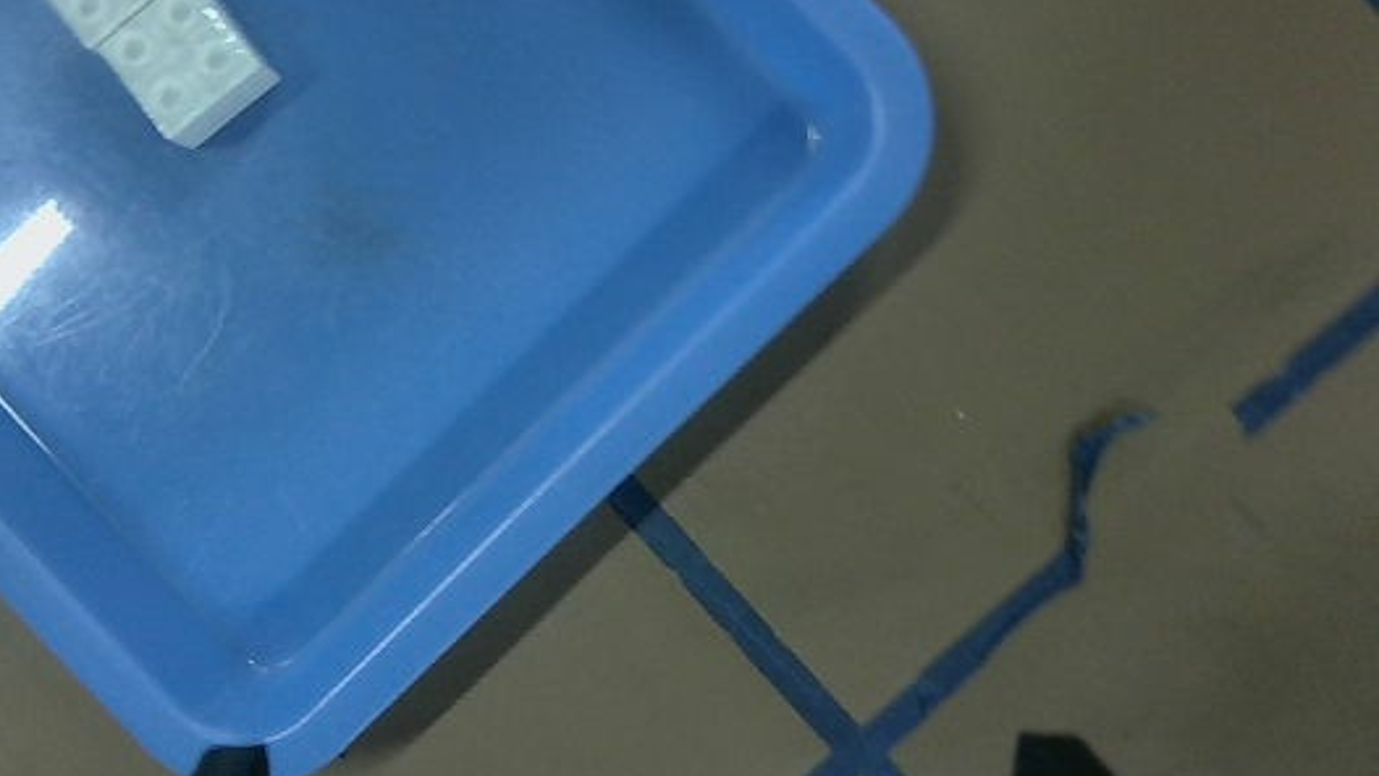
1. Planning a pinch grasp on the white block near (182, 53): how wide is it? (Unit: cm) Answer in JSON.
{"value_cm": 3}
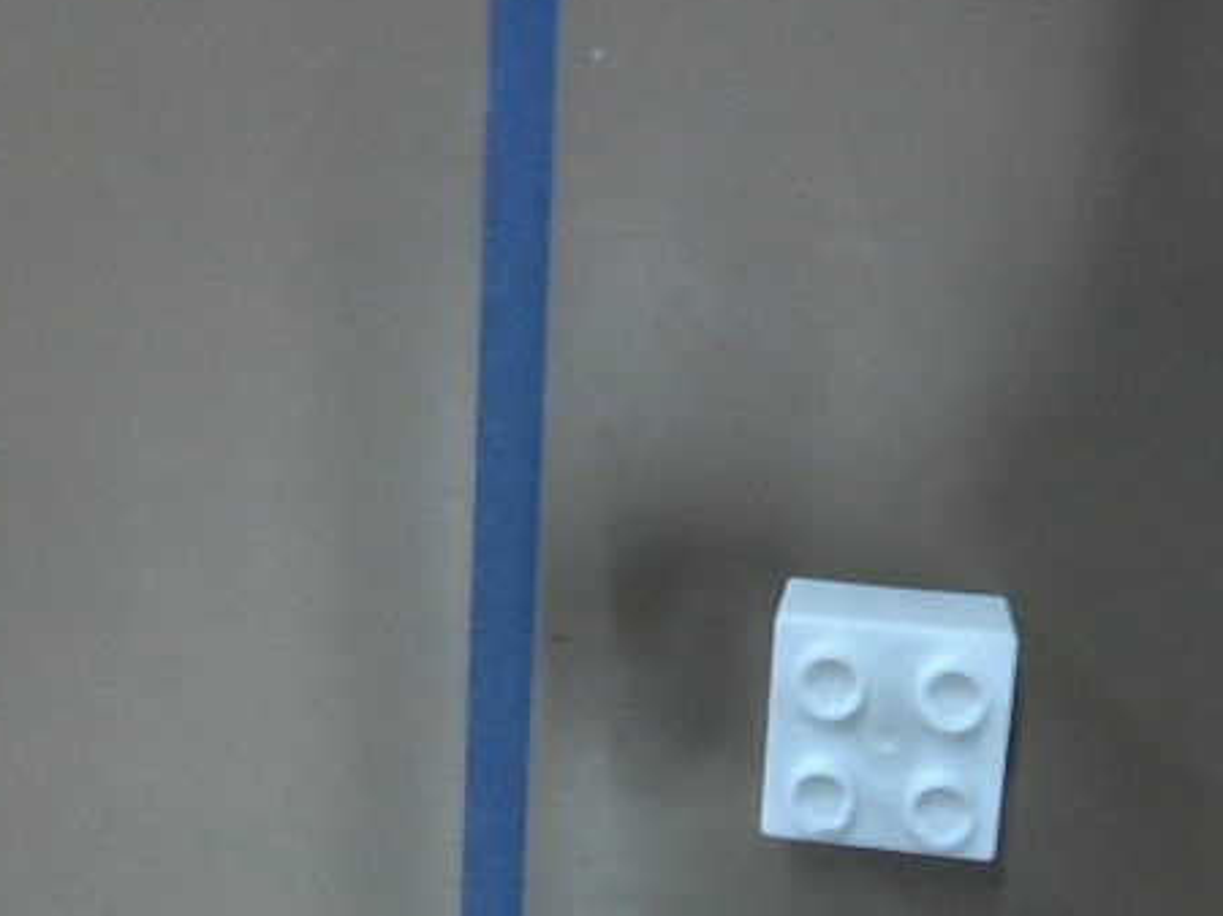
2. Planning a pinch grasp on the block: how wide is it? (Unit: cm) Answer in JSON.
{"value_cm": 3}
